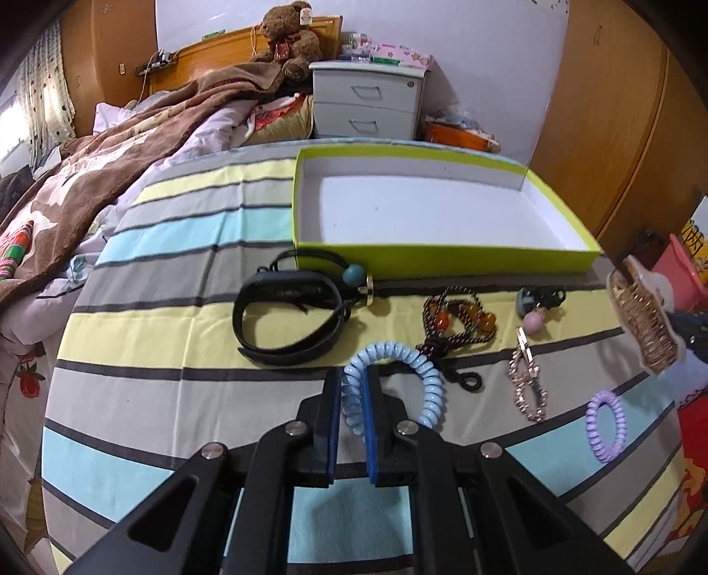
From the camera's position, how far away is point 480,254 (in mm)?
160

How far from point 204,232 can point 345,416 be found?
183 mm

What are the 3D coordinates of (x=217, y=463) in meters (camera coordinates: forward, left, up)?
(0.061, 0.038, -0.045)

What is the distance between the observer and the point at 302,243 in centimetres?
14.3

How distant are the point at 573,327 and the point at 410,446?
0.604 feet

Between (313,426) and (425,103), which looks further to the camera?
(425,103)

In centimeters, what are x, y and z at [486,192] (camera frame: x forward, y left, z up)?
(26.1, -15.4, 12.7)

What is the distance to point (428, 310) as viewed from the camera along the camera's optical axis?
0.152m

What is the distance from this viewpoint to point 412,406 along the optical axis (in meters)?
0.129

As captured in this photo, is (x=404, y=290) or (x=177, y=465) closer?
(x=177, y=465)

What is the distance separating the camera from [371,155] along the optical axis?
24.3 centimetres

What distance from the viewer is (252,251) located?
188 millimetres

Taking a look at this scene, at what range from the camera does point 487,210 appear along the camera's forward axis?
236 millimetres

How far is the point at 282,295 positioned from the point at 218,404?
73 mm

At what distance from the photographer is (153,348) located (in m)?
0.138

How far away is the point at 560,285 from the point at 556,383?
0.325 feet

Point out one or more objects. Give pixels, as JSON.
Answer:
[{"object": "pink-bead tie", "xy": [538, 310]}, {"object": "black band", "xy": [288, 323]}, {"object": "light blue spiral hair tie", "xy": [398, 376]}, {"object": "brown bead bracelet", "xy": [460, 319]}, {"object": "clip", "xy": [644, 327]}, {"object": "purple spiral tie", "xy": [605, 425]}]

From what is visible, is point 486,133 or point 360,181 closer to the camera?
point 360,181
